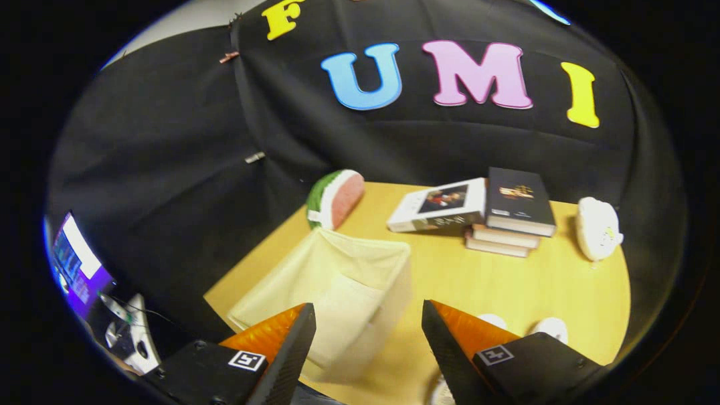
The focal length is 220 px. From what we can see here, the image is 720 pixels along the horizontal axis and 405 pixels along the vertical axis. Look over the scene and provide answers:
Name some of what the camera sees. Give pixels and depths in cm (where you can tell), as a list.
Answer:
- watermelon-slice cushion (335, 199): 65.7 cm
- cream fabric storage box (336, 289): 46.2 cm
- wooden table (537, 289): 31.5 cm
- white figurine (597, 229)

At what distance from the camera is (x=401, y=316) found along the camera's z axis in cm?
36.0

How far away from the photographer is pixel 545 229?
1.105 feet

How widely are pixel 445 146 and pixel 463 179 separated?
0.166 m

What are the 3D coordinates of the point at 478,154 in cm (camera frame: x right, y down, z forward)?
(43.0, -20.8, 70.9)

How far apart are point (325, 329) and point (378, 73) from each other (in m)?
0.907

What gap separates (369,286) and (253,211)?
756mm

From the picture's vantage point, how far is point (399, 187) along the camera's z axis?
83.4 cm

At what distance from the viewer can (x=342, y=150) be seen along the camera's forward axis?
2.990 feet

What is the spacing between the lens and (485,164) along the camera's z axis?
0.714m

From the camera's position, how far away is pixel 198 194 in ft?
2.485

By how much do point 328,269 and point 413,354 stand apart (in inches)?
10.70

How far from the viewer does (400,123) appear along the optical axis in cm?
77.2

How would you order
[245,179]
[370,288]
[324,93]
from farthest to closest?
[245,179], [324,93], [370,288]

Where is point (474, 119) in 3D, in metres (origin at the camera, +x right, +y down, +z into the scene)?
(0.393, -0.342, 0.645)

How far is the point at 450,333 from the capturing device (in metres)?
0.086

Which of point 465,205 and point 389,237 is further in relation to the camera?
point 389,237
